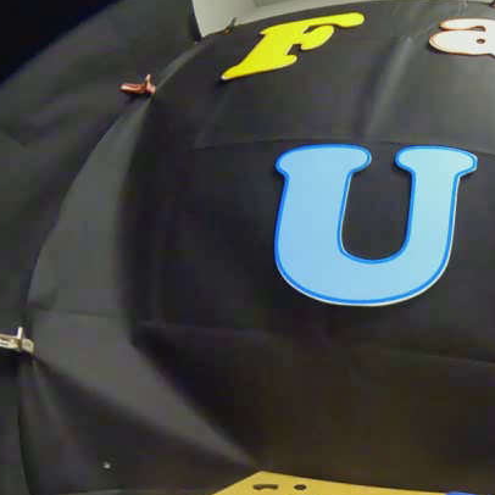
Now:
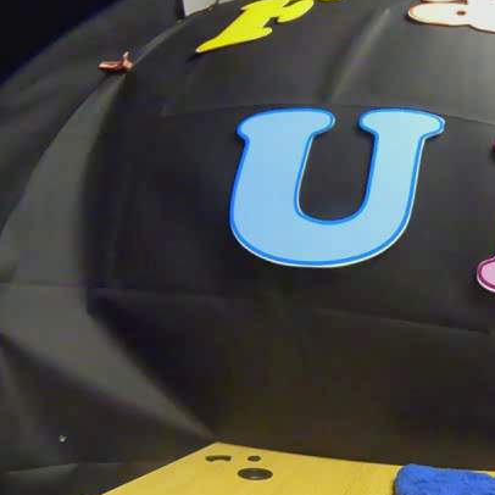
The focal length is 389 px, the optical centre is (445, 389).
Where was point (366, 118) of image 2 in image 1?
[402, 156]
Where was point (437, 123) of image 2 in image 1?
[470, 161]
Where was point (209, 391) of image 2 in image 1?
[254, 422]
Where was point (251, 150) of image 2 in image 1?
[291, 186]
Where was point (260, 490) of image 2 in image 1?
out of view
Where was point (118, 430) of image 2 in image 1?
[164, 459]
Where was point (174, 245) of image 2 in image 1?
[219, 280]
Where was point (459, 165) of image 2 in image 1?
[492, 202]
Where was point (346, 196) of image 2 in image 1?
[388, 235]
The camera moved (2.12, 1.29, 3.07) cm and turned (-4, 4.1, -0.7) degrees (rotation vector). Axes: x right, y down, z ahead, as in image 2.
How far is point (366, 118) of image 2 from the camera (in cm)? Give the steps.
In image 1: (402, 156)
Lens distortion: too large to triangulate
Depth: about 47.5 cm
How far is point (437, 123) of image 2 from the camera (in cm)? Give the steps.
In image 1: (470, 161)
Lens distortion: too large to triangulate
Depth: about 49.5 cm
